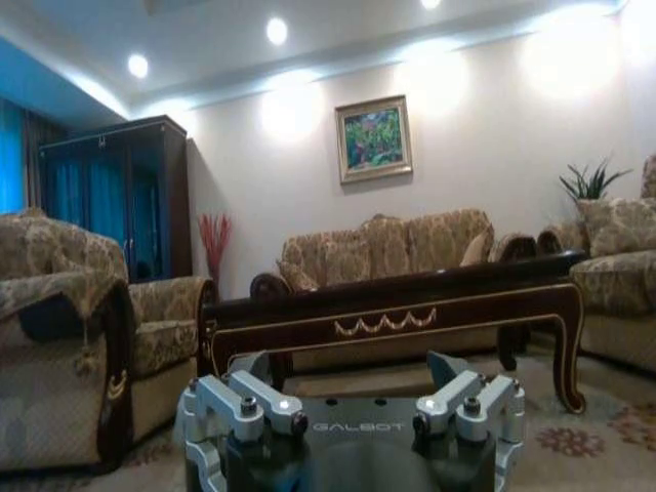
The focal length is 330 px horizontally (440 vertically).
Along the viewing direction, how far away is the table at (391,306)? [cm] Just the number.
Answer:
150
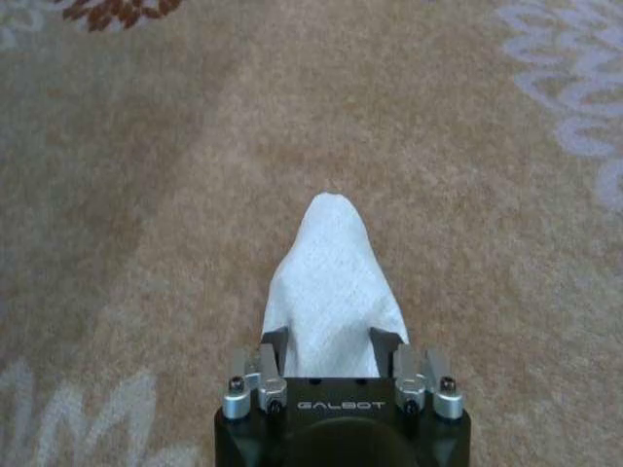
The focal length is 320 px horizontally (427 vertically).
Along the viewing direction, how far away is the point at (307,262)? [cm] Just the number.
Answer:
24
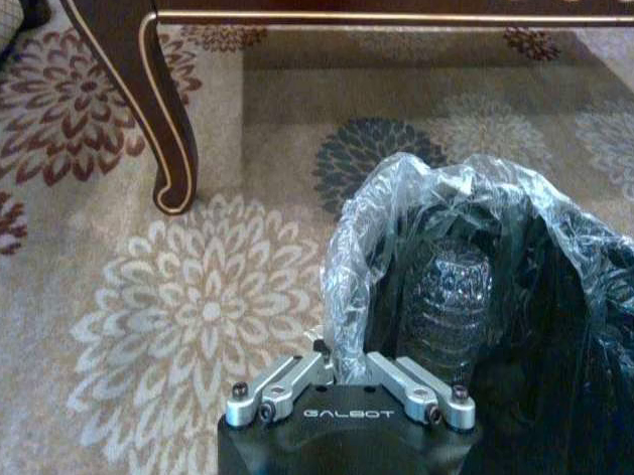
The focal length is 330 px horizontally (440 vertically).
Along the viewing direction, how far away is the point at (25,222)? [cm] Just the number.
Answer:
67
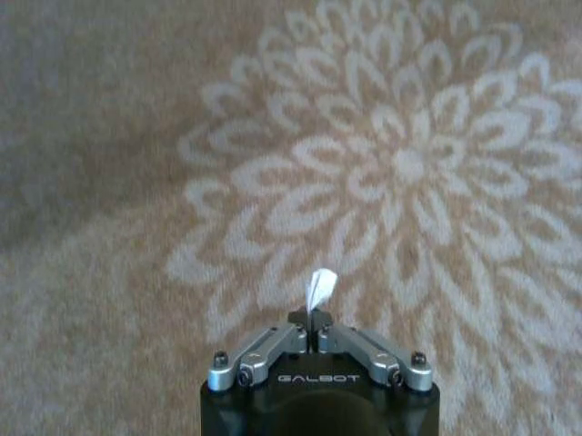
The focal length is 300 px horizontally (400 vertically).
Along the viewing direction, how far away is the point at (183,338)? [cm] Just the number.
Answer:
25
